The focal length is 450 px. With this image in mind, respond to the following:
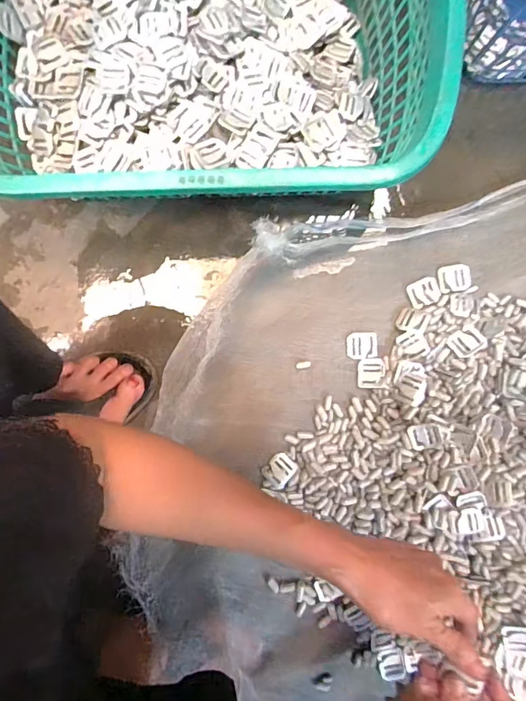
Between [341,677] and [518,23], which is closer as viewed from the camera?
[518,23]

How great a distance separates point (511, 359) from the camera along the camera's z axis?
0.482m

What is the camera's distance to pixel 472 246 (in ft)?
1.684

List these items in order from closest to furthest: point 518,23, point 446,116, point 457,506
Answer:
point 446,116, point 518,23, point 457,506

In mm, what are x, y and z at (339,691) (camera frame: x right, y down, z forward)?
(91, 407, 531)

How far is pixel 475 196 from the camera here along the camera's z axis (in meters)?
0.517

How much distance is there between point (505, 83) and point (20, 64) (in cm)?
53.4

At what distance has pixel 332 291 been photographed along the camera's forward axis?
52.1 cm

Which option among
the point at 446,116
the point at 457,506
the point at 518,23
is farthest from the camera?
the point at 457,506

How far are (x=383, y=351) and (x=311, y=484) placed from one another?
0.573 ft

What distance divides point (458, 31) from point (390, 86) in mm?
110

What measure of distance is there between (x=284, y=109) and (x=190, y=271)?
0.204 metres

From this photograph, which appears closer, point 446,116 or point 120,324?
point 446,116

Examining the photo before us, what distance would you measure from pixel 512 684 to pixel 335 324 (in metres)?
0.461

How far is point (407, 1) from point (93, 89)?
319 mm

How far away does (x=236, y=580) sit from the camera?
1.640 ft

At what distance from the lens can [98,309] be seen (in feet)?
1.731

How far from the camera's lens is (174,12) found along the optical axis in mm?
447

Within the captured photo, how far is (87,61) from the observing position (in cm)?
44.4

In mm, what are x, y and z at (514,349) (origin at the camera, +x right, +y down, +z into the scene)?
(277, -1, 491)

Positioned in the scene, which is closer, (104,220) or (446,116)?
(446,116)

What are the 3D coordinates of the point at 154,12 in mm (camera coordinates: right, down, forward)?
(-105, -329, 434)

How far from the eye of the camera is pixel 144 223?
530mm
